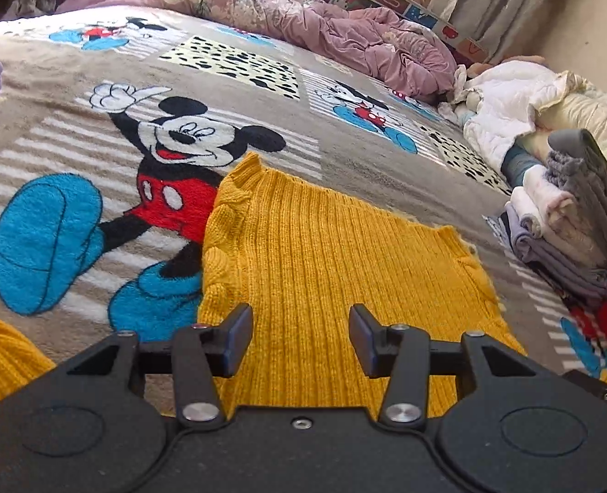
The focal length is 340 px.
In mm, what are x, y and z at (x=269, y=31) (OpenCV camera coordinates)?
(-123, -771, 1053)

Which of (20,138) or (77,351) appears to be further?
(20,138)

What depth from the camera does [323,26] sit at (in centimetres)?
112.2

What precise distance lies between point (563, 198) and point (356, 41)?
3.613 feet

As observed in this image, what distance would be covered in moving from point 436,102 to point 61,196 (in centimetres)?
138.8

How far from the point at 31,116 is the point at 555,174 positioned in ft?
2.388

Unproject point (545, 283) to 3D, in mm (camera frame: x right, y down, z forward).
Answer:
(384, 64, 443)

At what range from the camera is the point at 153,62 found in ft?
1.544

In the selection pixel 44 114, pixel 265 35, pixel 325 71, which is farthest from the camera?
pixel 265 35

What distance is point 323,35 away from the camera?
1.118 meters

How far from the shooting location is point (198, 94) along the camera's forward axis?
422 mm

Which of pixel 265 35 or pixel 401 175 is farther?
pixel 265 35

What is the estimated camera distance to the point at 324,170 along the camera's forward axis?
382 millimetres

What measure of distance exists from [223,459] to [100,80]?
18.52 inches

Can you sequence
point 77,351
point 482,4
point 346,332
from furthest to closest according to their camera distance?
point 482,4, point 346,332, point 77,351

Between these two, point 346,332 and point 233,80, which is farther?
point 233,80

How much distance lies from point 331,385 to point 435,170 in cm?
51.4

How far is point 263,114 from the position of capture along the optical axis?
1.454ft

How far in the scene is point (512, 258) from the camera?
1.485 ft

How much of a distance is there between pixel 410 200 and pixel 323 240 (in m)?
0.203

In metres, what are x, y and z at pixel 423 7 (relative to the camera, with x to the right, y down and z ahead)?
(0.590, -1.158, 1.293)

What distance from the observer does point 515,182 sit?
2.593 feet

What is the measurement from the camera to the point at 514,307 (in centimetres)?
34.5
